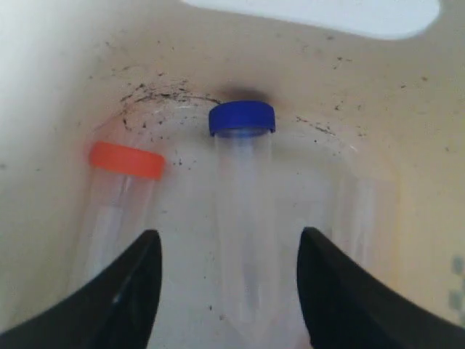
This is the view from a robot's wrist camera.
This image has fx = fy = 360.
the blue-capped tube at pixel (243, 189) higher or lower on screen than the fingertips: higher
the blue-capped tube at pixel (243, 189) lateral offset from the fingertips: 8 mm right
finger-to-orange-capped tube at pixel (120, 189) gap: 89 mm
